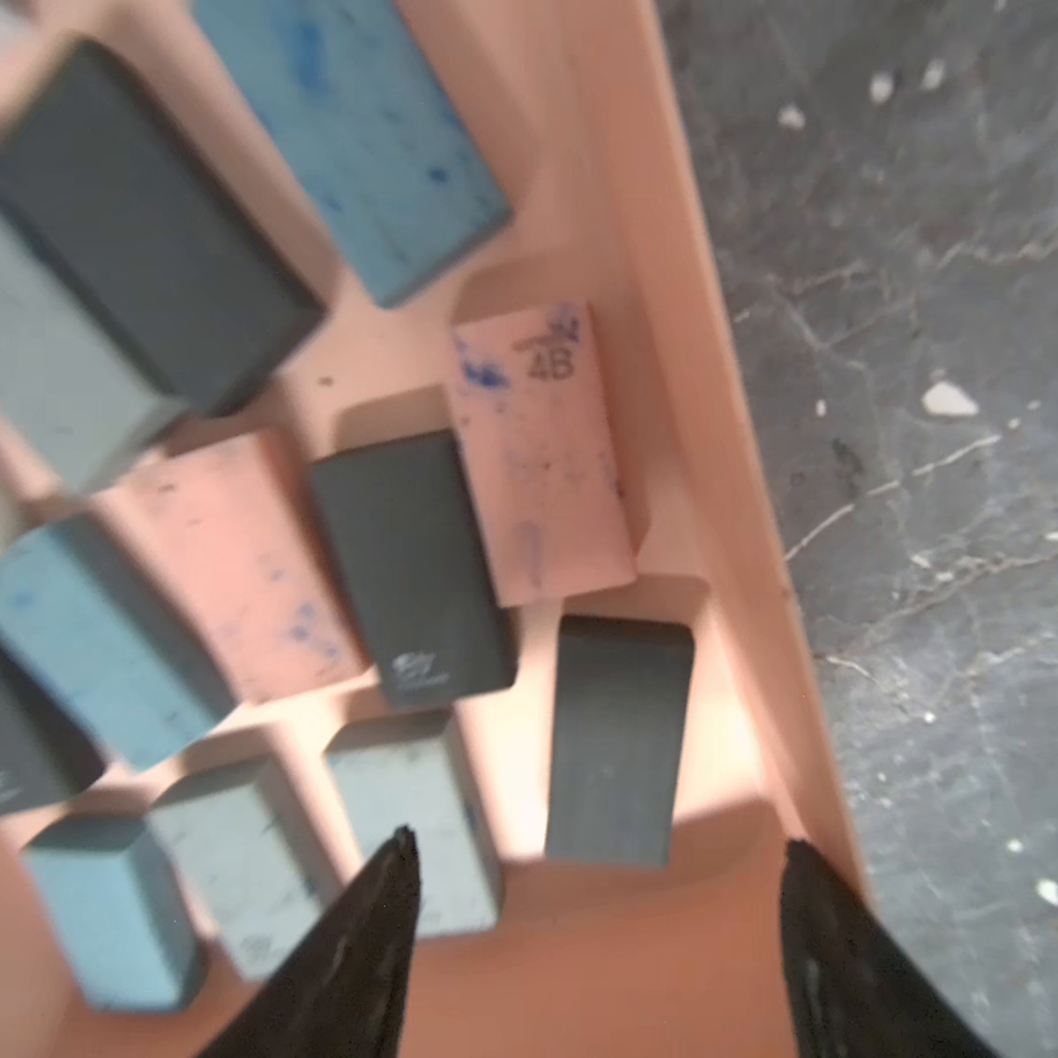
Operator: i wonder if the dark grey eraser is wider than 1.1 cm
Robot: yes
